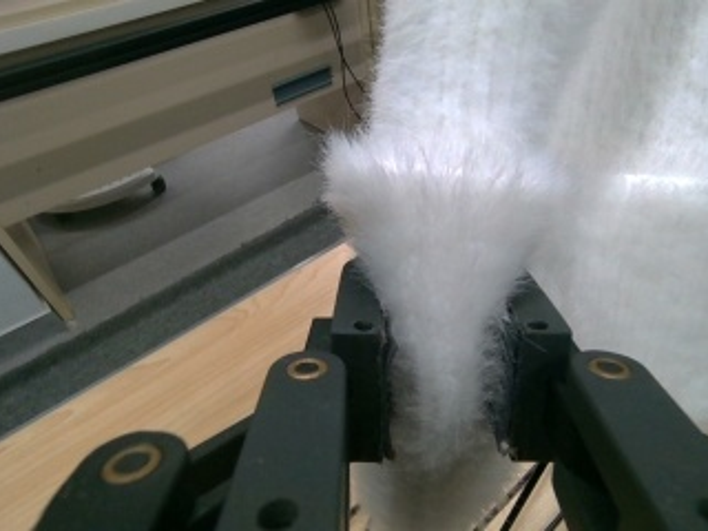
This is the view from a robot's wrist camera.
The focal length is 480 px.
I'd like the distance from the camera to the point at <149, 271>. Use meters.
It's about 1.497 meters away.
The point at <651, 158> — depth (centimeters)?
I'd estimate 10.9 centimeters.
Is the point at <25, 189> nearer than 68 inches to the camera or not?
yep
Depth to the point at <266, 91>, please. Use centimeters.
I'd say 142.6 centimeters.
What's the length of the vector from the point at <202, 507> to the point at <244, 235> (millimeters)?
1546 millimeters or so.
